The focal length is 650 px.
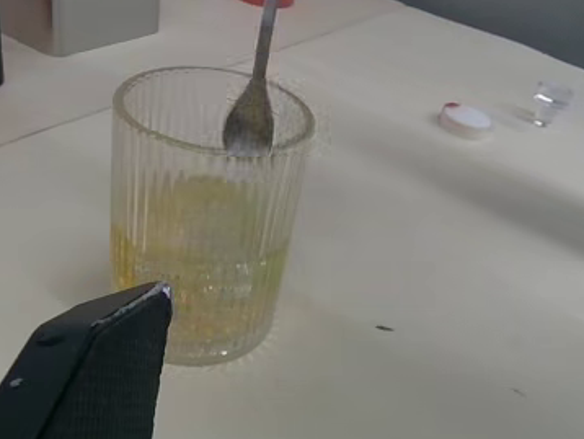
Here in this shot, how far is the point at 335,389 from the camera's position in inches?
9.99

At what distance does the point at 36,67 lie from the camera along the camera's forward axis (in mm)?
452

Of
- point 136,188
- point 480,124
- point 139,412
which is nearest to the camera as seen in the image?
point 139,412

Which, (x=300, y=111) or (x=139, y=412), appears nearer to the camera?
(x=139, y=412)

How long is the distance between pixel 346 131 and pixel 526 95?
22.0cm

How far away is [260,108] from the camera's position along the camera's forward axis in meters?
0.25

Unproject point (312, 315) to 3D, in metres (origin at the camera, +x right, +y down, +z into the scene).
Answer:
(0.009, 0.042, 0.288)

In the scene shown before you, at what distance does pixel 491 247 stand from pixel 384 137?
129mm

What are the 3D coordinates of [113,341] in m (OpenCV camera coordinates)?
(-0.021, 0.015, 0.079)

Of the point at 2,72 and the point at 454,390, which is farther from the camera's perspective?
the point at 2,72

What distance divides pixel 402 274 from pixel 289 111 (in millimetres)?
116

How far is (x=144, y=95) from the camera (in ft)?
0.77

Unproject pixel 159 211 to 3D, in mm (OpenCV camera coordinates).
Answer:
(-42, -3, 213)

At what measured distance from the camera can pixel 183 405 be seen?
0.779 ft

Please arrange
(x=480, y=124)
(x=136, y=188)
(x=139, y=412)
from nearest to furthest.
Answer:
(x=139, y=412) < (x=136, y=188) < (x=480, y=124)

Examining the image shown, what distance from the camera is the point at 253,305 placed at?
0.24m

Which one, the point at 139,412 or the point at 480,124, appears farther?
the point at 480,124

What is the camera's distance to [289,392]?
9.80 inches

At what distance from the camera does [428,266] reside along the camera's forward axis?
332 mm

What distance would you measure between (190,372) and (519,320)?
0.519 feet

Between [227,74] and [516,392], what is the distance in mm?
174

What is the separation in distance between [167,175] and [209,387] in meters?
0.09

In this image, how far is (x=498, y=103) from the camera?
0.55 meters
